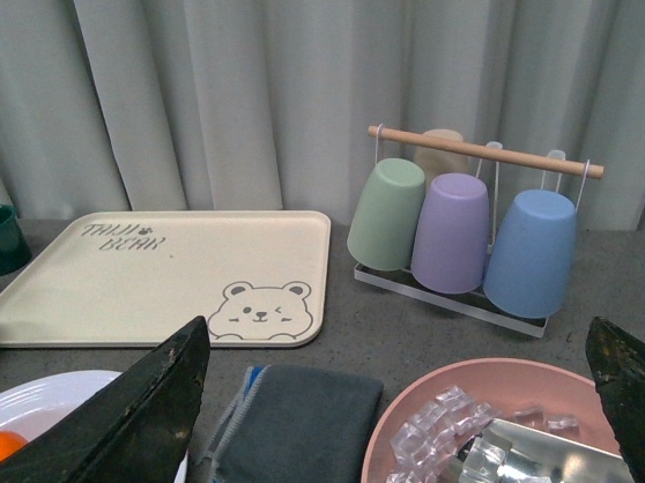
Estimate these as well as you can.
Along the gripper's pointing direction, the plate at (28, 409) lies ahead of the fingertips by 19 cm.
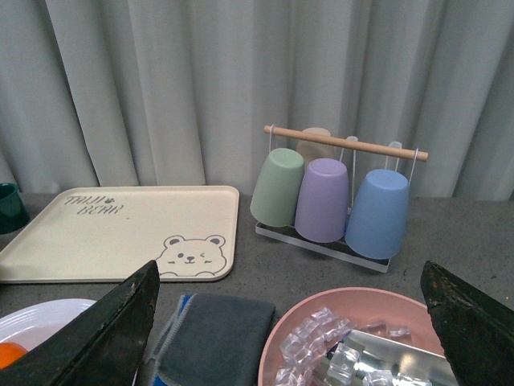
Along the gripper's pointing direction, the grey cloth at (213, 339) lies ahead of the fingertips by 16 cm.
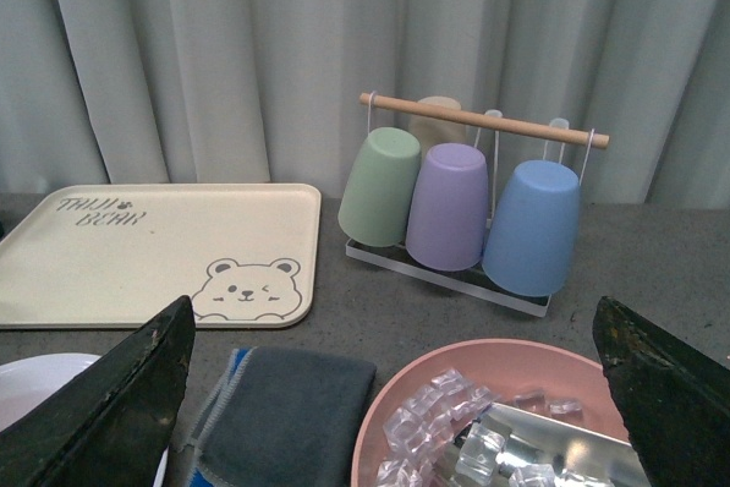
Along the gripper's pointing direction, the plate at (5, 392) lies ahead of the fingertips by 19 cm.
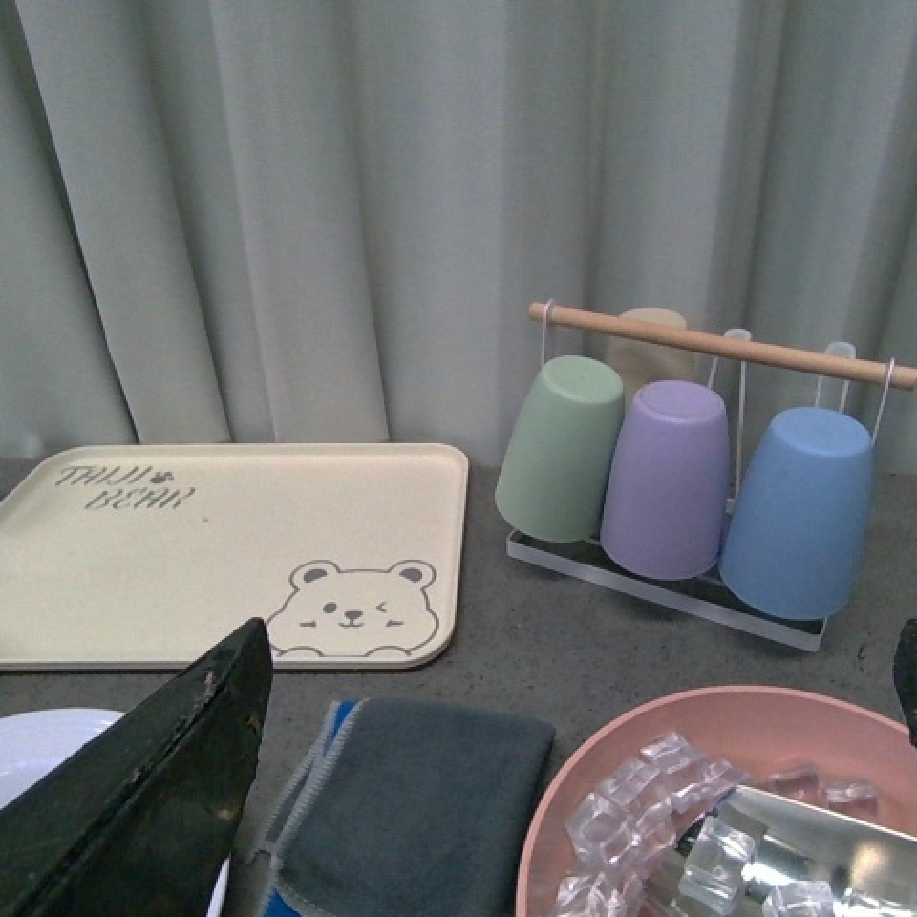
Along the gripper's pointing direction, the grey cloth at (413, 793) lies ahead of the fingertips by 17 cm.
